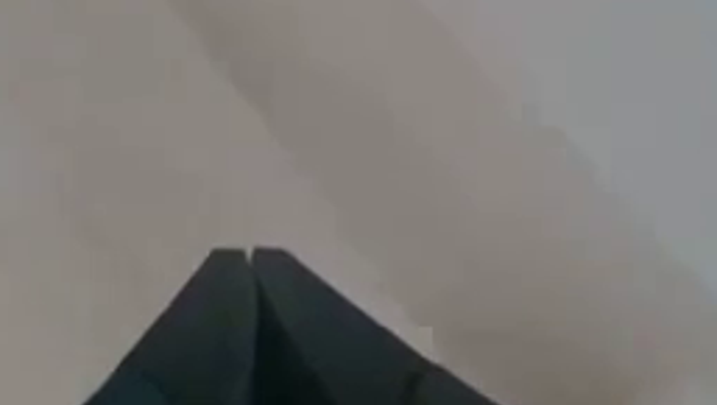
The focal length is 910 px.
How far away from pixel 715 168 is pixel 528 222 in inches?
1.42

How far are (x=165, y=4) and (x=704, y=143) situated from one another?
121 mm

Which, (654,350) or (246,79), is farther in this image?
(246,79)

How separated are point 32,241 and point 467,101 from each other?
0.11 m

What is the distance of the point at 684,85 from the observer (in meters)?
0.20

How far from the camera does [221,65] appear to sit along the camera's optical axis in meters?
0.21

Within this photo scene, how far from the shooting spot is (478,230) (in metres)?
0.20

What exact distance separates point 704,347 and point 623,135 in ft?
0.14

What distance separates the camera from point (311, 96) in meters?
0.21

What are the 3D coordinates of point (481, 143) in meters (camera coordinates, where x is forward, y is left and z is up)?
(0.202, -0.025, 0.013)

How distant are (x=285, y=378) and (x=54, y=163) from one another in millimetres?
145

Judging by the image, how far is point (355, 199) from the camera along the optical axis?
0.20 m

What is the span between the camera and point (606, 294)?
19.3cm

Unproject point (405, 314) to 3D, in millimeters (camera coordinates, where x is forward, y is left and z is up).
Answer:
(197, -9, -23)

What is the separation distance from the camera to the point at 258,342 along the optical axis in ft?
0.30

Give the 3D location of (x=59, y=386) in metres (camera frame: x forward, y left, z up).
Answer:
(0.203, 0.069, -0.043)

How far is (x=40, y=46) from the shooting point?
0.22 m

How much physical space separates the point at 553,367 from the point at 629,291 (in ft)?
0.07

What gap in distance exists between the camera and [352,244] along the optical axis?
201 mm
